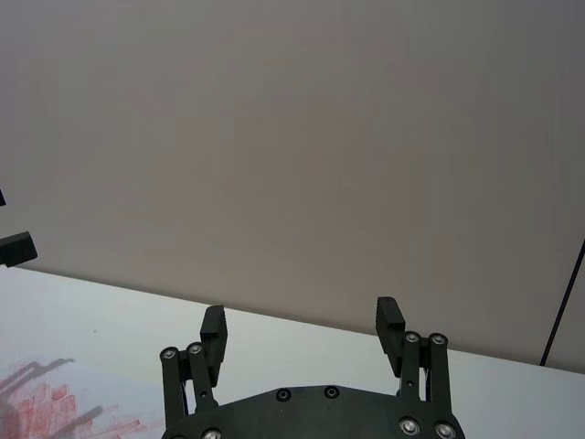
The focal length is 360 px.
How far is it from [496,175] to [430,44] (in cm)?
13.4

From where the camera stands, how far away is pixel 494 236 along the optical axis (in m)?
0.360

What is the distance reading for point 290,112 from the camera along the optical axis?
0.366 metres

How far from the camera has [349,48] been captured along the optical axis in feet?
1.075

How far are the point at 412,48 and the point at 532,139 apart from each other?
0.437ft

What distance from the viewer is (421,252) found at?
389mm

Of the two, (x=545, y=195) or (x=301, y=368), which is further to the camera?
(x=301, y=368)

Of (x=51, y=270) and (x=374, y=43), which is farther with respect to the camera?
(x=51, y=270)

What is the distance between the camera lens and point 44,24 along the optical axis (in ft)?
1.311

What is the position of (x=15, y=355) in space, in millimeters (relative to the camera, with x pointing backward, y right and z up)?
(-392, -302, -149)

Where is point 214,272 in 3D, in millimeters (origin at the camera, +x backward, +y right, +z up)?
(-479, -102, -70)

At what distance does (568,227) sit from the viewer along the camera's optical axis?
33.8 cm

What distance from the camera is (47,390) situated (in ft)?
1.154

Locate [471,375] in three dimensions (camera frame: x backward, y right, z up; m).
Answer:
(-0.385, 0.194, -0.168)

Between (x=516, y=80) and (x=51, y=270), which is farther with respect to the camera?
(x=51, y=270)

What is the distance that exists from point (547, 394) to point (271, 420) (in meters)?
0.400

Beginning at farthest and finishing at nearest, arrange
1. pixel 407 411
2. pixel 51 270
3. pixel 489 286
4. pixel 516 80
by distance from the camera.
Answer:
1. pixel 51 270
2. pixel 489 286
3. pixel 516 80
4. pixel 407 411

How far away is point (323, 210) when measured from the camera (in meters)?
0.401

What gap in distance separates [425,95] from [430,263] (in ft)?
0.578

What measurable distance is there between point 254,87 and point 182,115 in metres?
0.093

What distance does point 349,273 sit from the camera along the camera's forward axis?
42.4cm

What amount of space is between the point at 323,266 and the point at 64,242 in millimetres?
389

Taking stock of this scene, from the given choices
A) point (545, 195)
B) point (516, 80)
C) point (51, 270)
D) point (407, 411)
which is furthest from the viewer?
point (51, 270)
